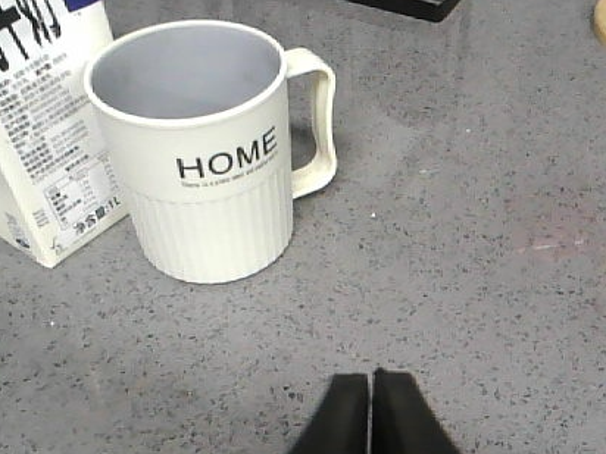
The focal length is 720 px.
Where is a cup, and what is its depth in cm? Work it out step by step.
Location: (187, 96)
Opposite edges: (188, 21), (272, 260)
Apparent size = √((272 − 188)² + (260 − 21)²) = 253 px
Physical size ≈ 11.8 cm
Depth = focal length × physical size ÷ apparent size = 720 × 11.8 ÷ 253 = 33.6 cm
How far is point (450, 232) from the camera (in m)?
0.38
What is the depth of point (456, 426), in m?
0.29
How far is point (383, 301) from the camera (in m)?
0.34
